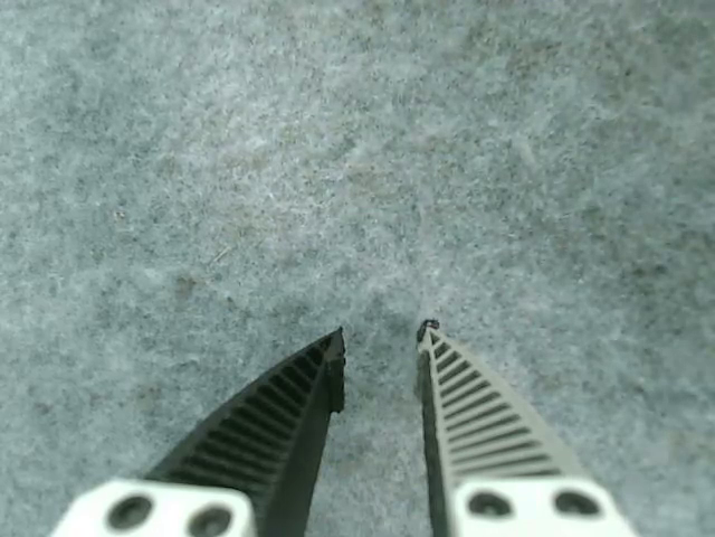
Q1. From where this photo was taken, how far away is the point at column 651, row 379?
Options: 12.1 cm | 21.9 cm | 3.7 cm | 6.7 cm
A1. 12.1 cm

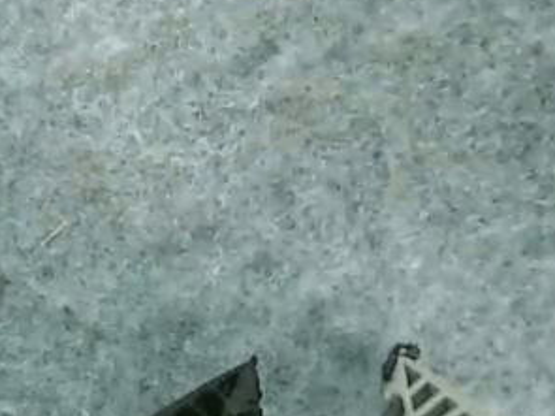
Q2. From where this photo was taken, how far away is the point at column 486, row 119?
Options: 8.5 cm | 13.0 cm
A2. 13.0 cm

